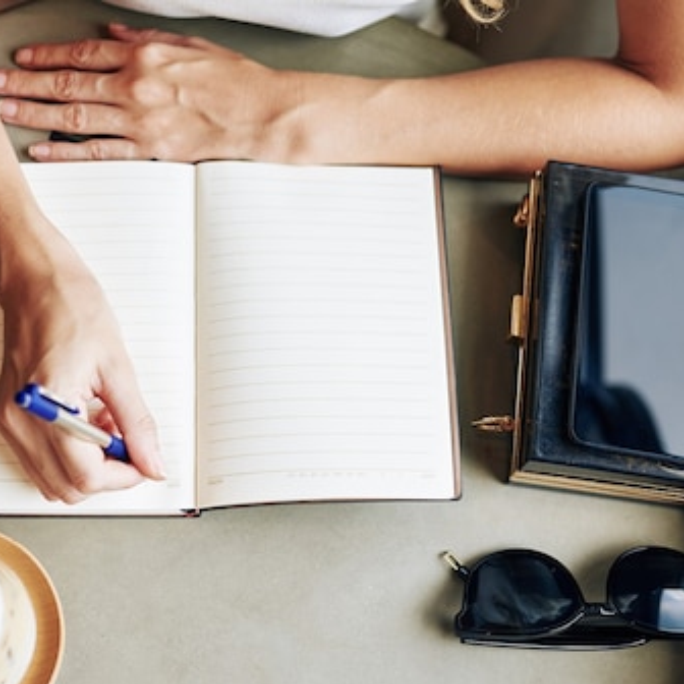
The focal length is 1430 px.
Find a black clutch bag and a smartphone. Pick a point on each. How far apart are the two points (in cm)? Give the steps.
Black clutch bag: at (621, 334), depth ~ 79.9 cm
Smartphone: at (646, 324), depth ~ 80.1 cm
Gap in the image plane ~ 1.5 cm
Depth gap = 80.1 - 79.9 = 0.2 cm
Total distance = sqrt(gap in the image plane**2 + depth gap**2) = sqrt(1.5**2 + 0.2**2) = 1.5 cm
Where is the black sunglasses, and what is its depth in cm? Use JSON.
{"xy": [577, 621], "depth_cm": 79.2}
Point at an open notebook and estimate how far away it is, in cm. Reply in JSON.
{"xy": [235, 334], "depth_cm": 80.5}
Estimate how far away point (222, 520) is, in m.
0.806
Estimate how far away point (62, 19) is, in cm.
90.6
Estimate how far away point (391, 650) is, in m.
0.790
